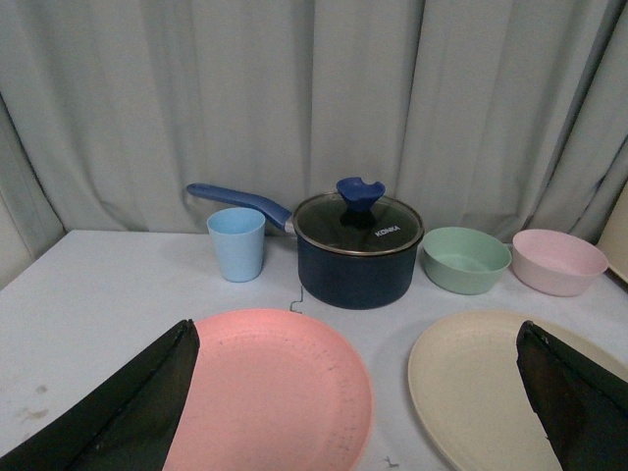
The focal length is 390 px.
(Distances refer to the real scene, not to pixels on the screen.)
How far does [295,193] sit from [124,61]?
27.7 centimetres

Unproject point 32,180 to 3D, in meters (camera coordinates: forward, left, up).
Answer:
(0.574, 0.416, 0.091)

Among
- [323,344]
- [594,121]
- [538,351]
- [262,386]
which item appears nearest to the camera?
[538,351]

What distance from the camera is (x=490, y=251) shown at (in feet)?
1.865

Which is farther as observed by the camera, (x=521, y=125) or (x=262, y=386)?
(x=521, y=125)

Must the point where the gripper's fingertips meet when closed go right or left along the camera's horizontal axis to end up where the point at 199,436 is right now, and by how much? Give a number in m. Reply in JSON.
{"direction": "left", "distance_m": 0.110}

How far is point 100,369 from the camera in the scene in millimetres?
412

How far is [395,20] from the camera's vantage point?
44.8 centimetres

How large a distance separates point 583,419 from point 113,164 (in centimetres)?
61.9

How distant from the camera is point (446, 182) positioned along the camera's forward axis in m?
0.565

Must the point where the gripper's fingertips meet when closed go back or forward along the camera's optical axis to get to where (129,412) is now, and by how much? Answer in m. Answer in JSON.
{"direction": "back", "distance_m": 0.031}

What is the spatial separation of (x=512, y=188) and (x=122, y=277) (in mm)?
583

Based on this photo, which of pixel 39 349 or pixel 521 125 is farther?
pixel 521 125

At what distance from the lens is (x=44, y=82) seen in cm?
49.3

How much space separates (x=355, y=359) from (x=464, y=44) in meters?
0.380

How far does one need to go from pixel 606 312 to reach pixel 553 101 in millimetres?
283

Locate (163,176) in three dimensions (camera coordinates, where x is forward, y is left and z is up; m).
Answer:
(0.570, 0.220, 0.095)

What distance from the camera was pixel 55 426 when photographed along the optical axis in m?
0.065

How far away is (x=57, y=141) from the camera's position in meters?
0.538

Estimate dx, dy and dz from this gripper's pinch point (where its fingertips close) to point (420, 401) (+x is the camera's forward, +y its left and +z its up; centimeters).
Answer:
(26.3, -9.1, -12.9)

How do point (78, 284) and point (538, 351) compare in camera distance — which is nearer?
point (538, 351)

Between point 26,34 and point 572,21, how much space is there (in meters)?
0.643

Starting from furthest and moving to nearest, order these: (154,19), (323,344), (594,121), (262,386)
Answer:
(594,121) > (154,19) > (323,344) > (262,386)

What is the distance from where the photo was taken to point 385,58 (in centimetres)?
47.1

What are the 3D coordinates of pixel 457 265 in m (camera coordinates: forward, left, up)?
(0.584, -0.215, -0.036)

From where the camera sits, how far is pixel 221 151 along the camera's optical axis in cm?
54.5

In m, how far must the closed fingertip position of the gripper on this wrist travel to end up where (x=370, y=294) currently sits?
0.390
